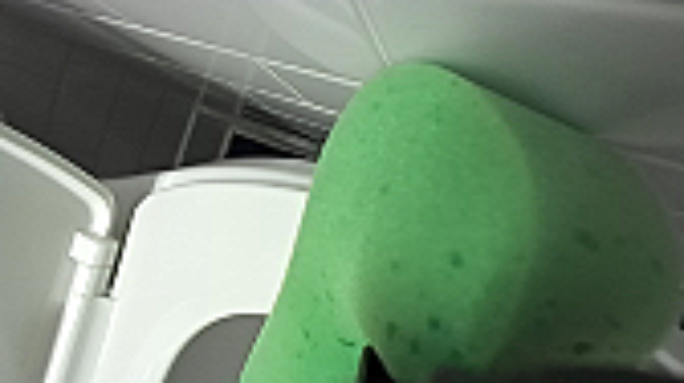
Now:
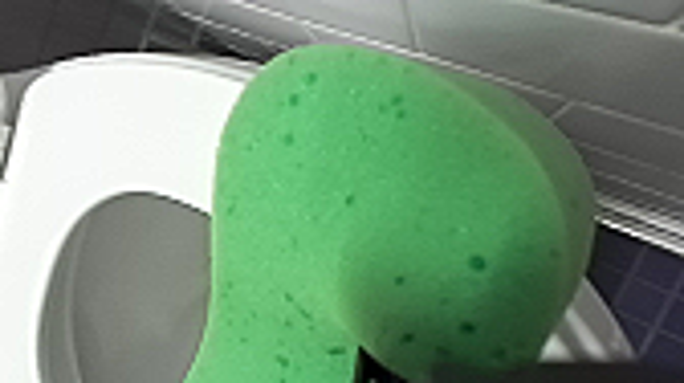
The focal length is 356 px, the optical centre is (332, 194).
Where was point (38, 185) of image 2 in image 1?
[147, 305]
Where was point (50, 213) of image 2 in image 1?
[159, 335]
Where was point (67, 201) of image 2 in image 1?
[178, 324]
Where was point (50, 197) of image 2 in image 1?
[160, 319]
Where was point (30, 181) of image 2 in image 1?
[138, 300]
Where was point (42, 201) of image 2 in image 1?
[151, 322]
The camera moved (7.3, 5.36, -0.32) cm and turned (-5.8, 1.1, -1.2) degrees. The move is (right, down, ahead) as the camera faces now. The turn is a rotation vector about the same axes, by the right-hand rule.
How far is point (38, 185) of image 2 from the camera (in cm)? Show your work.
Same point in image 1: (147, 305)
Lens distortion: small
With the camera's turn undone = (147, 305) rotated by (5.8, -1.1, 1.2) degrees = (141, 264)
Disparity in x = 141 − 38 = 103 px
Pixels from centre = 141 − 332 = -191 px
Depth = (focal length × move right − pixels from centre × move ahead) ÷ disparity = (356 × 7.3 − (-191) × (-0.32)) ÷ 103 = (2598.8 − 61.12) ÷ 103 = 2537.68 ÷ 103 = 24.6 cm
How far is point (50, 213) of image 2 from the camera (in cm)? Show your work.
Same point in image 1: (159, 335)
Lens distortion: small
With the camera's turn undone = (159, 335) rotated by (5.8, -1.1, 1.2) degrees = (154, 292)
Disparity in x = 154 − 50 = 104 px
Pixels from centre = 154 − 332 = -178 px
Depth = (focal length × move right − pixels from centre × move ahead) ÷ disparity = (356 × 7.3 − (-178) × (-0.32)) ÷ 104 = (2598.8 − 56.96) ÷ 104 = 2541.84 ÷ 104 = 24.4 cm
